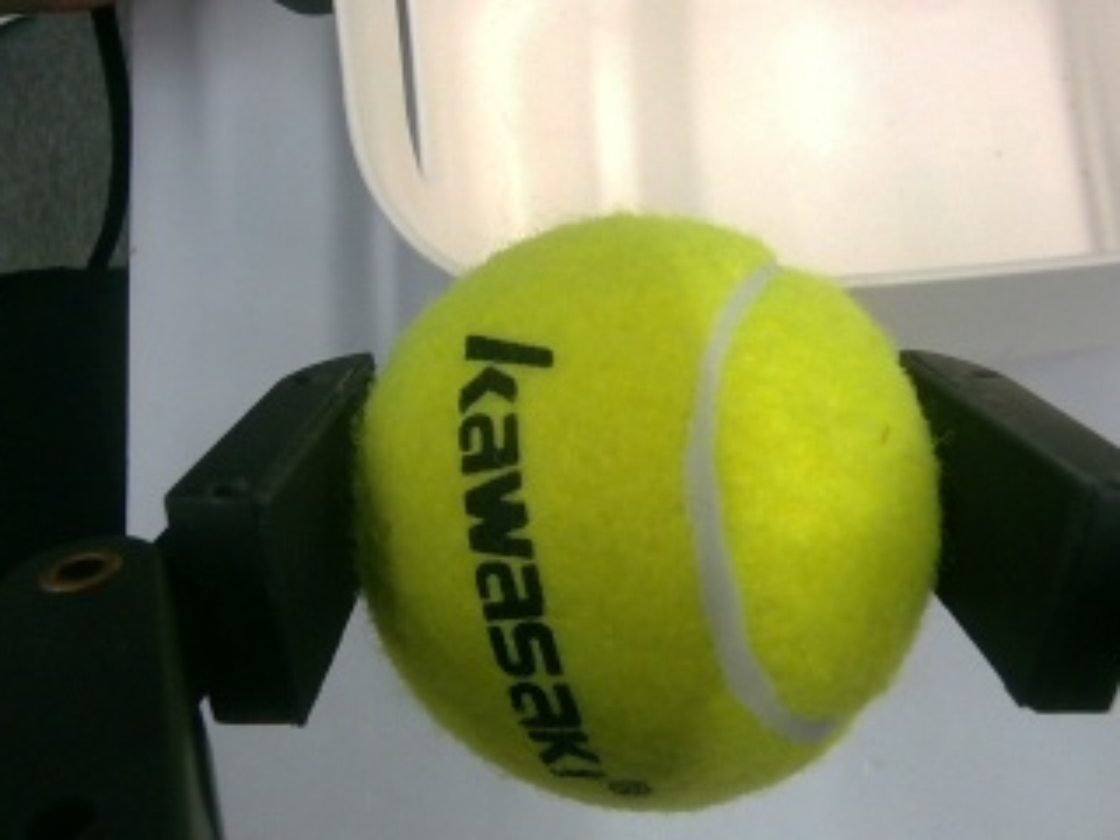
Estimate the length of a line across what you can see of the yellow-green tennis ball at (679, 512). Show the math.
Real span ≈ 6.2 cm
Edge pixels: (365, 512), (936, 512)
Apparent span = 936 − 365 = 571 px
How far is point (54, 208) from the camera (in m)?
0.987
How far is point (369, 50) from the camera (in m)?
0.139
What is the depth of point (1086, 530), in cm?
7.1
